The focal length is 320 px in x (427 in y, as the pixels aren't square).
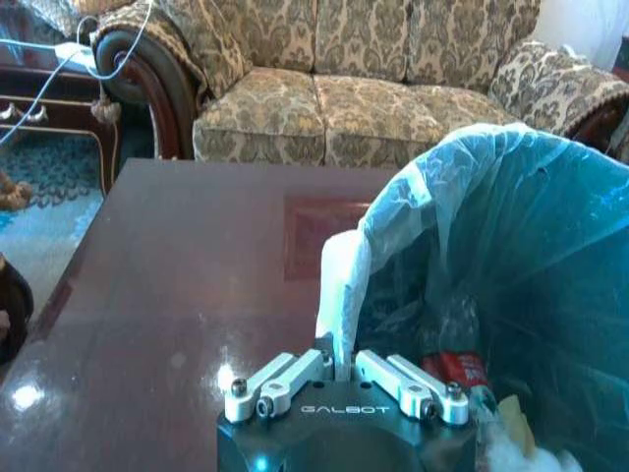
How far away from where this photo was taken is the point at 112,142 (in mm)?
1298

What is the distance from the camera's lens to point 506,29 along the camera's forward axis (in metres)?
1.749

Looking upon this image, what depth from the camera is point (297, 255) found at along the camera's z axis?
0.674 m

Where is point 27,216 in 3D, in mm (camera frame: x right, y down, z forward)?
(-1278, -78, 1374)

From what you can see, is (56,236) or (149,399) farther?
(56,236)

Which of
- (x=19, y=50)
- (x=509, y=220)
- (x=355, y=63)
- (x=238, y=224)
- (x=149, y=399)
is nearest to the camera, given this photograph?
(x=509, y=220)

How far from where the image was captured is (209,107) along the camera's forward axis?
4.077ft

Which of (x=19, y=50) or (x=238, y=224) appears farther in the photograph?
(x=19, y=50)

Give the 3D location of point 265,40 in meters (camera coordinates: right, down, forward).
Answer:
(-0.273, -0.751, 1.592)

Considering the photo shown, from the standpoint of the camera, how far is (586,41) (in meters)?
2.175

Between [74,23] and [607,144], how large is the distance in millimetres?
2366

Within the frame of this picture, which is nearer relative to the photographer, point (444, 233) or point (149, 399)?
point (444, 233)

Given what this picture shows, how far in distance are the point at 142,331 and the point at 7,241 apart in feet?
4.161

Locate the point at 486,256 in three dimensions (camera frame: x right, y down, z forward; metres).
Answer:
(0.155, 0.011, 0.296)

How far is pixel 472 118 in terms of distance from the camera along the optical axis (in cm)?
147.8

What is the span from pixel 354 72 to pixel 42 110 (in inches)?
54.20

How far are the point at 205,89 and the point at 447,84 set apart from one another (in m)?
1.307

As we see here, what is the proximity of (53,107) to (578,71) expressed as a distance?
2259 millimetres

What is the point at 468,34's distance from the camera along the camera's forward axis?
172.5 centimetres

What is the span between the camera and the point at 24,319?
39.76 inches

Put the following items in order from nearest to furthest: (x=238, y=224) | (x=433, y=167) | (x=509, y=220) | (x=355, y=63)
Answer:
(x=433, y=167)
(x=509, y=220)
(x=238, y=224)
(x=355, y=63)

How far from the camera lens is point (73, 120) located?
124.3cm

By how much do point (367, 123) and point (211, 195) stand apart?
737 millimetres
